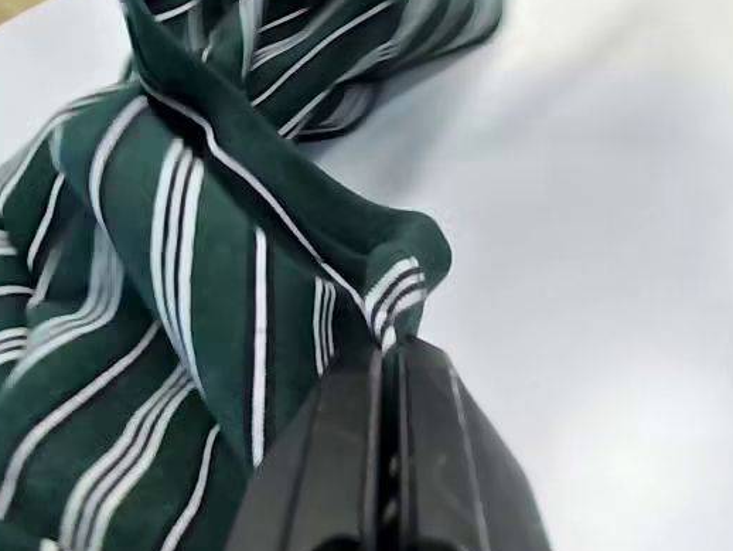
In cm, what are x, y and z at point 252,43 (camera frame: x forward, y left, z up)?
(15.6, 4.0, 8.1)

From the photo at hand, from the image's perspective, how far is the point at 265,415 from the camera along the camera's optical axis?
9.2 cm

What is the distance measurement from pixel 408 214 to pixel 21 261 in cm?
13.7

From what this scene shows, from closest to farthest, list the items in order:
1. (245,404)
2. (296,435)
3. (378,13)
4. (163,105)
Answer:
(296,435), (245,404), (163,105), (378,13)

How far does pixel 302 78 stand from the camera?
165 millimetres

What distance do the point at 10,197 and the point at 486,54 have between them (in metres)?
0.217

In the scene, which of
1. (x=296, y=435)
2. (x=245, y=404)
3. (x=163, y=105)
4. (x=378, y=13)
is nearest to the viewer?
(x=296, y=435)

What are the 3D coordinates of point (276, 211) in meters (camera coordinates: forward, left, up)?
(0.115, 0.024, 0.017)

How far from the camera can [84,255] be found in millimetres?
143

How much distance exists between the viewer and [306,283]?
0.102 m

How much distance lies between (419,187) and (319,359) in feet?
0.368

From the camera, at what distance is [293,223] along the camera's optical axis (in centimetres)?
11.4

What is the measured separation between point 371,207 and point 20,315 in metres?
0.121

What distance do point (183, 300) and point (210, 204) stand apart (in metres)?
0.026

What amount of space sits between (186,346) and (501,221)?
4.89 inches

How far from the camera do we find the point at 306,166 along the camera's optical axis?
0.119 meters

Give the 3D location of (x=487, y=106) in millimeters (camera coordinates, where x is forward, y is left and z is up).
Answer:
(207, -57, 79)

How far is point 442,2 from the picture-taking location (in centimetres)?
18.4

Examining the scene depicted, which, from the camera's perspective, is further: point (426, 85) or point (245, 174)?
point (426, 85)

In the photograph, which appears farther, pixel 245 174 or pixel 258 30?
pixel 258 30

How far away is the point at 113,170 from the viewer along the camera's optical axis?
0.120 m

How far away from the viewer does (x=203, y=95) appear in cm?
12.6

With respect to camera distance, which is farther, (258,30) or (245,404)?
(258,30)
